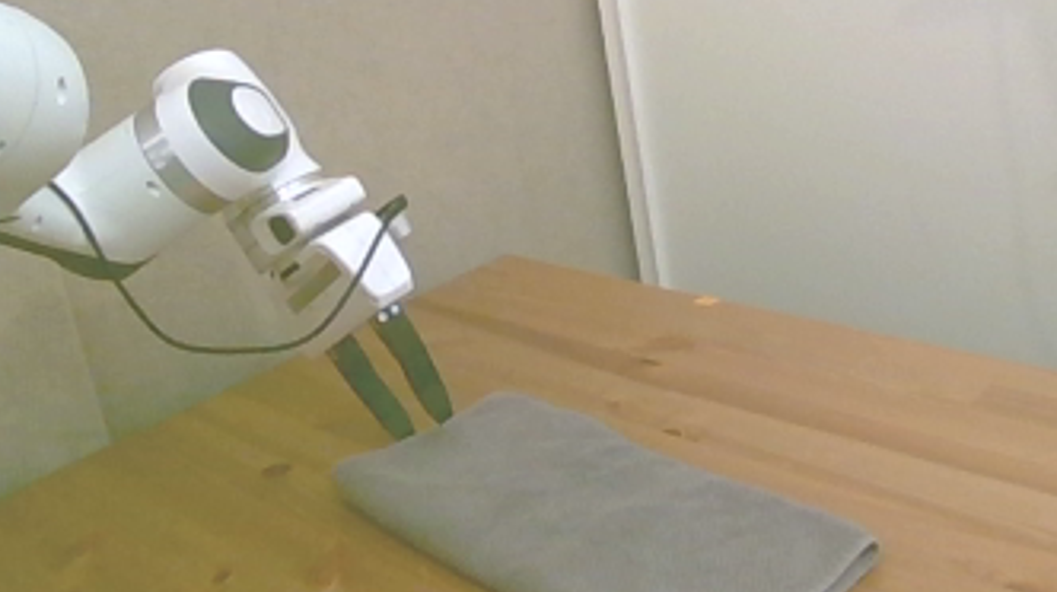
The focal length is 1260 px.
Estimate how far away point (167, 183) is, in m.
0.90
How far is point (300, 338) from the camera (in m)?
1.08
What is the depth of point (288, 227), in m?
0.96
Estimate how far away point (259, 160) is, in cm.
92.7
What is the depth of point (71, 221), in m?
0.89
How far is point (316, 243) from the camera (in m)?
0.95
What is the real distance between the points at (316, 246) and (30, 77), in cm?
30.4
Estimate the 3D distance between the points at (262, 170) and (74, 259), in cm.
14.2
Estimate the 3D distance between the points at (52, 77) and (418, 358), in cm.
38.3
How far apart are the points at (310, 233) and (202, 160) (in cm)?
10.0
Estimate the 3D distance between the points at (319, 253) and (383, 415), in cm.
17.0
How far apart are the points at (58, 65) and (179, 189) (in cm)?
21.0
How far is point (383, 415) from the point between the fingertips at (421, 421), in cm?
4.5
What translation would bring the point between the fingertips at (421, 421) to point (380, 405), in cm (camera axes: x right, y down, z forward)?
-4.0, -0.7, 2.7
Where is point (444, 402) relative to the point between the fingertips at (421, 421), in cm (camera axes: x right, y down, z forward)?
2.5, -2.3, -3.5
